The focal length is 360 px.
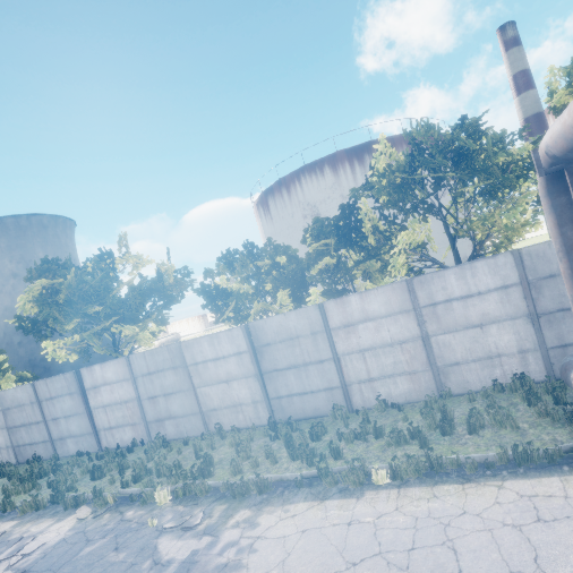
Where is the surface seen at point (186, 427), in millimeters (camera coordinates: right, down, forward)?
(-3865, 5540, 14372)

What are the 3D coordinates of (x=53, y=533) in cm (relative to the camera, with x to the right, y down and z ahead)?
(-592, 635, 959)

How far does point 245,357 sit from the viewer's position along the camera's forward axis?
1289 cm

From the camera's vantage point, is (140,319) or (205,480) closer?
(205,480)

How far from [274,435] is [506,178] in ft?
34.2

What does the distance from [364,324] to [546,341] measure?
4.97 meters

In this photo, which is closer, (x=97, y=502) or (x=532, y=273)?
(x=532, y=273)

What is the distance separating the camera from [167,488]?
992cm

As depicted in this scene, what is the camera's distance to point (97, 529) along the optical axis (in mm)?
9062

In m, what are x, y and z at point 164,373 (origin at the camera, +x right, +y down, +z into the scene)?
(-4.74, 3.44, 14.59)

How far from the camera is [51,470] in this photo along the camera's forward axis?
14.8 metres

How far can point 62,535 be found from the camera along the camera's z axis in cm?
935

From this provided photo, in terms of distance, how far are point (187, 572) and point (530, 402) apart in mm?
8179

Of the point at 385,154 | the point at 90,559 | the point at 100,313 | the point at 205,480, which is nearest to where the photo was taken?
the point at 90,559

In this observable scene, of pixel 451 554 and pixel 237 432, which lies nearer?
pixel 451 554

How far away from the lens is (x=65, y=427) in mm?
16991

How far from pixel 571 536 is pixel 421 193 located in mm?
10571

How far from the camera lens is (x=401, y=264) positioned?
12.9m

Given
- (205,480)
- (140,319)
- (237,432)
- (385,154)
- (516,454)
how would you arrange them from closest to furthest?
(516,454) → (205,480) → (237,432) → (385,154) → (140,319)

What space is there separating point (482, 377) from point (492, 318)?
5.68 ft

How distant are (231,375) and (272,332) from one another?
229cm

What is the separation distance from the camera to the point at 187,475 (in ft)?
33.8

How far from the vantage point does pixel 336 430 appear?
9839 millimetres
